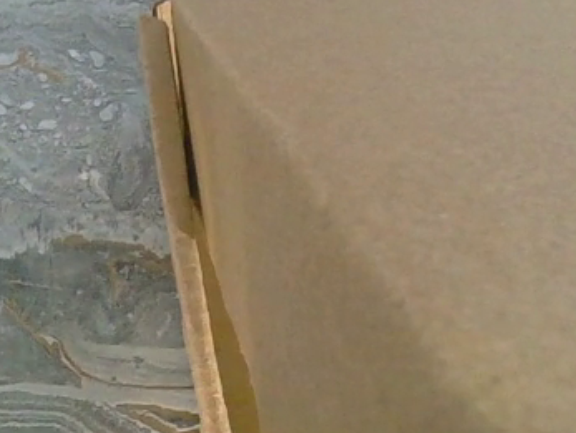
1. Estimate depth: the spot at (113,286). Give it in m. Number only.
0.157
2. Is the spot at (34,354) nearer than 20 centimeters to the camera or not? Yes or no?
yes
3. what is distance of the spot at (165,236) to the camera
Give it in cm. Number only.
16.4
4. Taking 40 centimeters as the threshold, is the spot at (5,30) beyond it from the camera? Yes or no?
no
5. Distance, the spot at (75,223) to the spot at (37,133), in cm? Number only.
2.7
